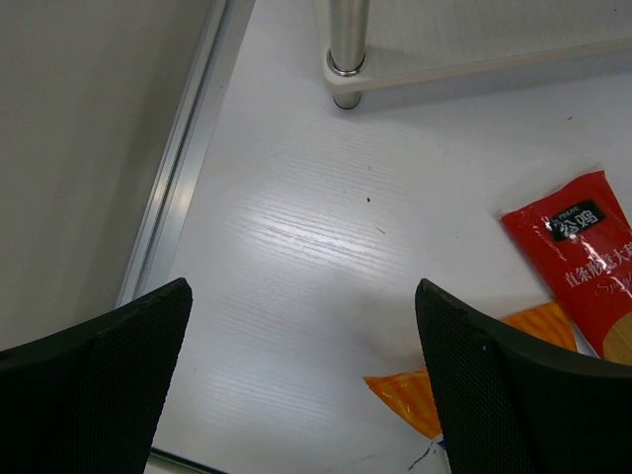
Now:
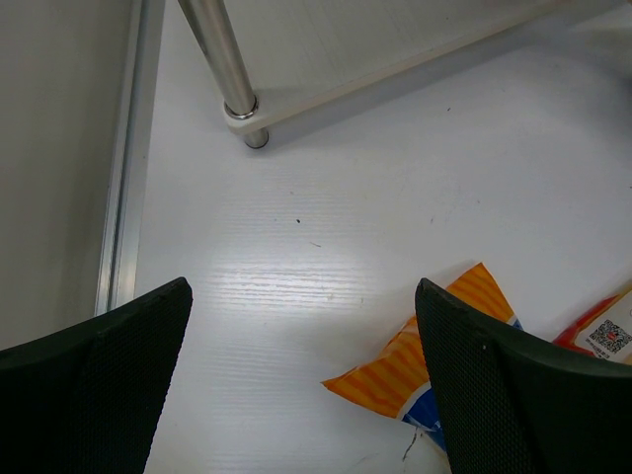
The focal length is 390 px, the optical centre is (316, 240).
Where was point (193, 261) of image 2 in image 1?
[247, 210]
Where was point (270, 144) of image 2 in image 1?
[360, 108]
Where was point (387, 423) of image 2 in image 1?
[403, 429]
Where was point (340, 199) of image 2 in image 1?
[419, 188]
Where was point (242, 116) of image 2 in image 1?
[343, 72]
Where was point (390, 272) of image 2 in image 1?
[451, 280]
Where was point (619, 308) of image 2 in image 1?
out of view
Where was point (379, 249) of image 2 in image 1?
[446, 253]
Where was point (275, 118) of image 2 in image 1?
[378, 84]
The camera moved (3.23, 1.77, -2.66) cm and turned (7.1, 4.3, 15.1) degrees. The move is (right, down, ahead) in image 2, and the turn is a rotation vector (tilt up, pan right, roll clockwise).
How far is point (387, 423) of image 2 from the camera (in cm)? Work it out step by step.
Same point in image 1: (403, 429)
Lens distortion: small
Without the rotation = (403, 429) rotated by (-7.1, -4.3, -15.1) degrees = (432, 460)
Shift in x = 432 - 387 = 45 px
Pixels from centre = 432 - 316 = 116 px
Depth = (focal length * move right - pixels from centre * move ahead) / shift = (390 * 3.23 - 116 * (-2.66)) / 45 = (1259.7 - (-308.56)) / 45 = 1568.26 / 45 = 34.9 cm
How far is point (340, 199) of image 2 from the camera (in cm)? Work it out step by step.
Same point in image 1: (419, 188)
Lens distortion: small
Without the rotation = (419, 188) rotated by (-7.1, -4.3, -15.1) degrees = (377, 216)
Shift in x = 377 - 340 = 37 px
Pixels from centre = 377 - 316 = 61 px
Depth = (focal length * move right - pixels from centre * move ahead) / shift = (390 * 3.23 - 61 * (-2.66)) / 37 = (1259.7 - (-162.26)) / 37 = 1421.96 / 37 = 38.4 cm
